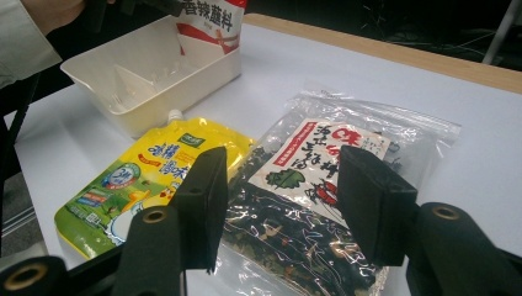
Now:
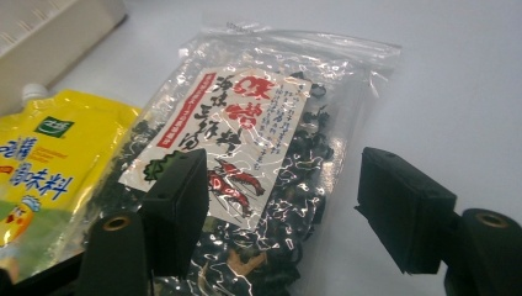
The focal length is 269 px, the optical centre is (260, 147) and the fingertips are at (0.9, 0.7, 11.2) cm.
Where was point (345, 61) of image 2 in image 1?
[416, 129]
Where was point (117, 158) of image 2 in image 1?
[242, 167]
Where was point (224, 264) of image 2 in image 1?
[328, 246]
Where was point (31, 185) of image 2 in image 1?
[177, 175]
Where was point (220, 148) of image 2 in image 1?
[323, 172]
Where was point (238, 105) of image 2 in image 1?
[335, 146]
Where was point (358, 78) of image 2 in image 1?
[427, 142]
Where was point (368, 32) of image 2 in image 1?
[434, 112]
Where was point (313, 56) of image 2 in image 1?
[391, 121]
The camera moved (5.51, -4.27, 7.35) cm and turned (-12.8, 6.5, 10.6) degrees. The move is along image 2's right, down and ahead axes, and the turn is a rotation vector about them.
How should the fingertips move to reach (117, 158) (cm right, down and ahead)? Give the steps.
Match in image 1: (242, 167)
Lens distortion: small
With the camera's turn undone = (242, 167) rotated by (12.8, -6.5, -10.6) degrees = (209, 113)
Shift in x = 209 - 117 = 92 px
Pixels from centre = 209 - 260 = -51 px
Depth = (focal length * move right - pixels from centre * move ahead) / shift = (269 * 5.51 - (-51) * 7.35) / 92 = (1482.19 - (-374.85)) / 92 = 1857.04 / 92 = 20.2 cm
Right of the camera = (x - centre x) * depth / focal length = (117 - 260) * 20.2 / 269 = -10.7 cm
Down from the camera = (y - centre y) * depth / focal length = (158 - 147) * 20.2 / 269 = 0.8 cm
Offset = (right, down, depth) - fingertips = (-10.7, 0.8, 20.2) - (0.9, 0.7, 11.2) = (-11.6, 0.1, 9.0) cm
Would the fingertips close on that exact spot? no
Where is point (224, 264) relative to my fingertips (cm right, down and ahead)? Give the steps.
Match in image 1: (328, 246)
Lens distortion: small
With the camera's turn undone = (328, 246) rotated by (12.8, -6.5, -10.6) degrees = (304, 171)
Shift in y = 171 - 264 = -93 px
Pixels from centre = 171 - 147 = 24 px
Depth = (focal length * move down - pixels from centre * move ahead) / shift = (269 * (-4.27) - 24 * 7.35) / (-93) = (-1148.63 - 176.4) / (-93) = -1325.03 / (-93) = 14.2 cm
Right of the camera = (x - centre x) * depth / focal length = (224 - 260) * 14.2 / 269 = -1.9 cm
Down from the camera = (y - centre y) * depth / focal length = (264 - 147) * 14.2 / 269 = 6.2 cm
Offset = (right, down, depth) - fingertips = (-1.9, 6.2, 14.2) - (0.9, 0.7, 11.2) = (-2.8, 5.5, 3.0) cm
Would the fingertips close on that exact spot? no
